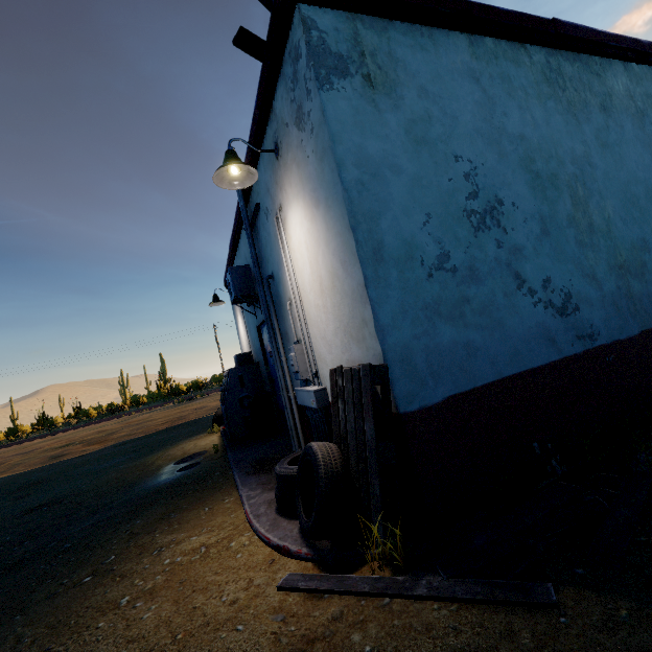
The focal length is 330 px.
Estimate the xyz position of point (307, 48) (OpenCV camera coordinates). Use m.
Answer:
(-0.14, -2.10, 2.52)

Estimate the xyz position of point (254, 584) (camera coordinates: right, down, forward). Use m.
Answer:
(-0.48, 1.74, 2.27)

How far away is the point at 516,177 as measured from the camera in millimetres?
3077

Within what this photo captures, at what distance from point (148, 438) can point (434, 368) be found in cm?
1381

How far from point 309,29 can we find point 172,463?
24.6 feet

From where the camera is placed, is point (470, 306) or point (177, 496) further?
point (177, 496)

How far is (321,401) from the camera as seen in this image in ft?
11.6

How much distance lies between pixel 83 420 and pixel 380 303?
4605 centimetres

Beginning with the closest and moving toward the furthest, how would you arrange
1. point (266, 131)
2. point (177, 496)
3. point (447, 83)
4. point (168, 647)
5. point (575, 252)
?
point (168, 647) < point (447, 83) < point (575, 252) < point (266, 131) < point (177, 496)

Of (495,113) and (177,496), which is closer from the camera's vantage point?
(495,113)

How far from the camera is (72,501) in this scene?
641 cm

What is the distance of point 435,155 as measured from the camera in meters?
2.78

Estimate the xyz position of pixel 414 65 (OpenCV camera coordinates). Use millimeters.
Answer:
(762, -2245, 2857)

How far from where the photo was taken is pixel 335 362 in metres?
3.19

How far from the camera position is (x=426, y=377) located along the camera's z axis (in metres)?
2.42

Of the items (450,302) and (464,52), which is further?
(464,52)

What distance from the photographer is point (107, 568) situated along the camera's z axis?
3.15 m

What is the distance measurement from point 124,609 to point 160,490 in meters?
3.02

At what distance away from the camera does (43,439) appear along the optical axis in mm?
26045

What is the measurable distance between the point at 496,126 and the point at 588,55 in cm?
205

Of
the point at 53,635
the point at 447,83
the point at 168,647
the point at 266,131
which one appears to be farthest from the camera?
the point at 266,131

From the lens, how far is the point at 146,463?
798 cm

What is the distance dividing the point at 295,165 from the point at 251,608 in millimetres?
3460
